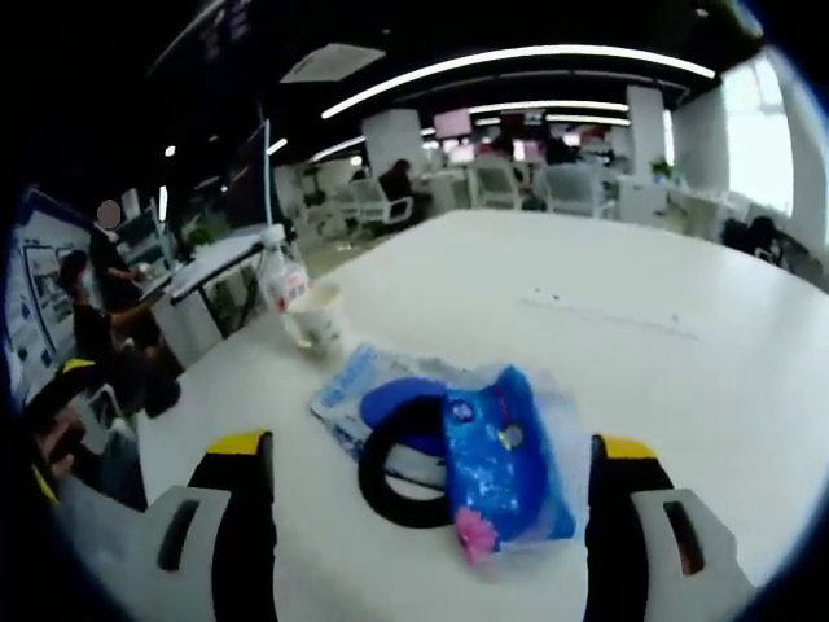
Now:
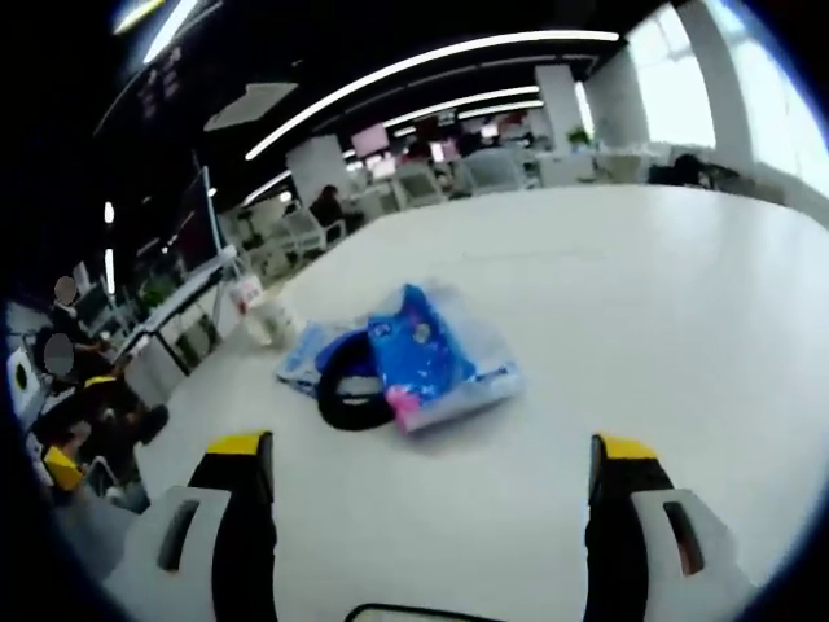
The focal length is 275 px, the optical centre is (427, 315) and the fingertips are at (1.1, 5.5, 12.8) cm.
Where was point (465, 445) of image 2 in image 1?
[529, 581]
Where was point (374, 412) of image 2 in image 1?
[430, 514]
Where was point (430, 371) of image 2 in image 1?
[515, 496]
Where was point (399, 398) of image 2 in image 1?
[471, 525]
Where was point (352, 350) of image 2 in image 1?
[413, 413]
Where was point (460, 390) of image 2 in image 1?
[549, 543]
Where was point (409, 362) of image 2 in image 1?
[491, 472]
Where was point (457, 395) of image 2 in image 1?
[543, 546]
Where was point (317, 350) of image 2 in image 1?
[366, 389]
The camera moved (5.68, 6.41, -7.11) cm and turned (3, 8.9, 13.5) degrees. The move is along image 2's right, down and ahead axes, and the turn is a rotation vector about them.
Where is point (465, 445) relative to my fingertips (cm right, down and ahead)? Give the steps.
Same point in image 1: (529, 581)
Lens distortion: too large to triangulate
Estimated depth ≈ 18.4 cm
Right of the camera ≈ 2.8 cm
Down from the camera ≈ 9.4 cm
From the fingertips = (right, down, depth) − fingertips = (2.8, 9.4, 18.4) − (1.1, 5.5, 12.8) = (1.7, 3.9, 5.6) cm
If I closed now, would that point be between the fingertips? no
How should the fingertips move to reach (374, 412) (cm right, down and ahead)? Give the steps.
Same point in image 1: (430, 514)
Lens distortion: too large to triangulate
Estimated depth ≈ 22.3 cm
Right of the camera ≈ -4.5 cm
Down from the camera ≈ 8.3 cm
From the fingertips = (right, down, depth) − fingertips = (-4.5, 8.3, 22.3) − (1.1, 5.5, 12.8) = (-5.6, 2.8, 9.5) cm
If I closed now, would that point be between the fingertips? no
